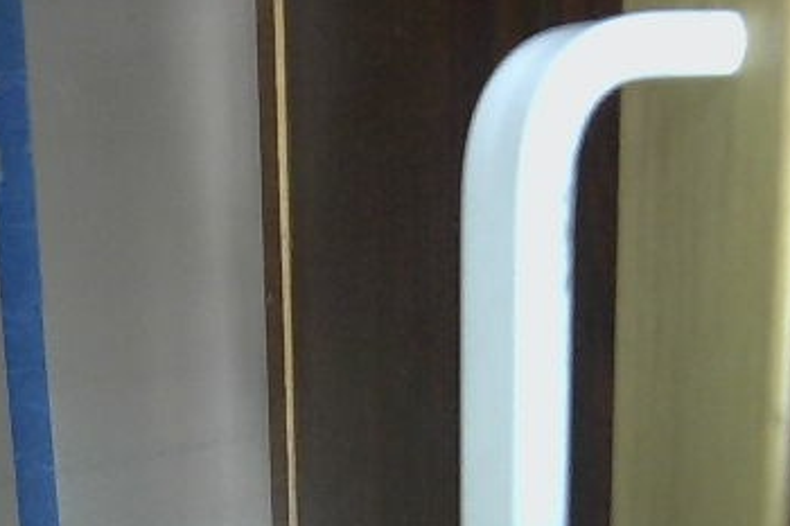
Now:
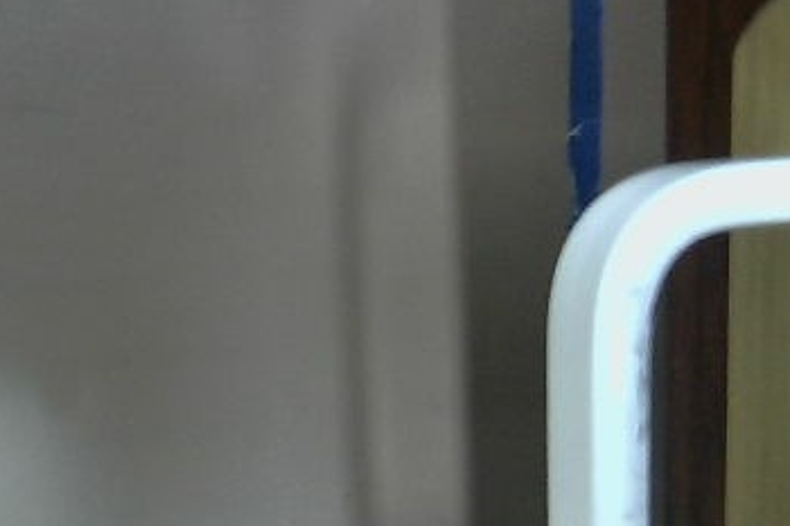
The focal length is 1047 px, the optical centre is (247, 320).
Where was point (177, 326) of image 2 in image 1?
out of view
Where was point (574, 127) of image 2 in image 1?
out of view
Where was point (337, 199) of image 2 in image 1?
out of view
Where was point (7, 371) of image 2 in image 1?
out of view
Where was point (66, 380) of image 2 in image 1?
out of view
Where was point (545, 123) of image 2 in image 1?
out of view
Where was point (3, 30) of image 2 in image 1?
out of view
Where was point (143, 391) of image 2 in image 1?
out of view
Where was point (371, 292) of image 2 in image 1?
out of view
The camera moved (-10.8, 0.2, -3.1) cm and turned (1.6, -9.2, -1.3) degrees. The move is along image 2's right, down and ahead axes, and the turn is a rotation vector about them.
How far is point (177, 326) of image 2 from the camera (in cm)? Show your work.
Same point in image 1: out of view, so can't triangulate
Estimated depth ≈ 26.7 cm
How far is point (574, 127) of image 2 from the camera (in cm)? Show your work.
Same point in image 1: out of view, so can't triangulate
Estimated depth ≈ 28.5 cm
